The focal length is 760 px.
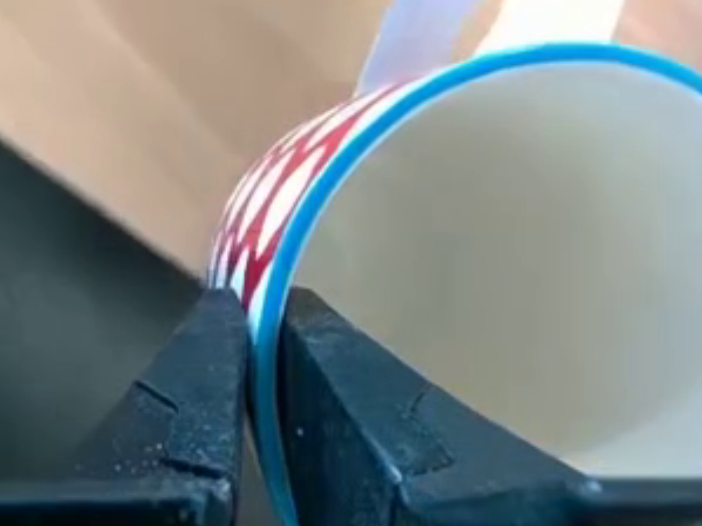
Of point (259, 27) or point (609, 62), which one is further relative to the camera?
point (259, 27)

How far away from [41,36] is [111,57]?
22 mm

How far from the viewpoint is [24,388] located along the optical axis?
254 mm

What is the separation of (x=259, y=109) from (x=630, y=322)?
12.0cm

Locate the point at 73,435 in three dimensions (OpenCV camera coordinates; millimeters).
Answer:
(-97, 61, 259)

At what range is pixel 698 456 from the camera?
0.424 feet

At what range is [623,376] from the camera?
0.139m

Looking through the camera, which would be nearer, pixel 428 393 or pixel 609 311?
pixel 428 393

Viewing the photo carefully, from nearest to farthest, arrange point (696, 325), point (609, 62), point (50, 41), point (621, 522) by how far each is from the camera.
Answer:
point (621, 522)
point (609, 62)
point (696, 325)
point (50, 41)

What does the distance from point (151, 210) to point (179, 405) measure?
153 mm

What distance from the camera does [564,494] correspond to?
3.9cm

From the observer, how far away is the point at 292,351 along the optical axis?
0.290ft

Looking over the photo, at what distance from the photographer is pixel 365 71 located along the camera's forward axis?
0.203 meters

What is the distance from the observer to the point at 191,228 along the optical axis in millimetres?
217

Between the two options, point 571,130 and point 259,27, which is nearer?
point 571,130

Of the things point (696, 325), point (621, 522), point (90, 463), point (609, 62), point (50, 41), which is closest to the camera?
point (621, 522)

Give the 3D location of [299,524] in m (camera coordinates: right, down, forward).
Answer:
(-0.006, 0.030, 0.091)

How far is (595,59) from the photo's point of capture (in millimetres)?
110

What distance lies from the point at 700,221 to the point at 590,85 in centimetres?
2.7

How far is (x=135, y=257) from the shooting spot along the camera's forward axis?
10.18 inches

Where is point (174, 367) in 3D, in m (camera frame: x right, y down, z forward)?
(-0.018, 0.011, 0.078)

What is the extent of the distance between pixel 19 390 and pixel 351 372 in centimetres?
21.2
